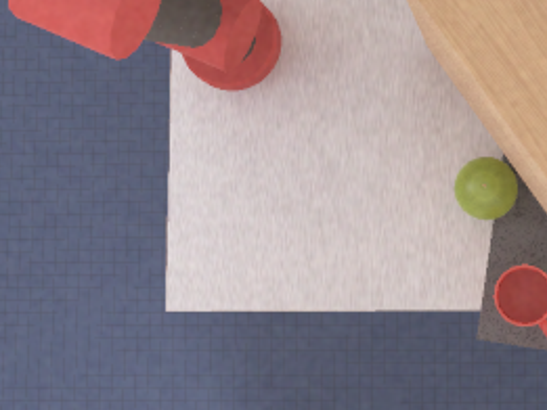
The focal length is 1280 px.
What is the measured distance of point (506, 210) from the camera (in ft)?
4.664

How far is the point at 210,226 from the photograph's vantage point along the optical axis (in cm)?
153.4

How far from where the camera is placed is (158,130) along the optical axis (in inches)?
89.74

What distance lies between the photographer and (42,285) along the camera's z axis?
2301 mm

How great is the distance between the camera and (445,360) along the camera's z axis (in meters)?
2.151

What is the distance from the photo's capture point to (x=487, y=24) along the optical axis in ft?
3.527
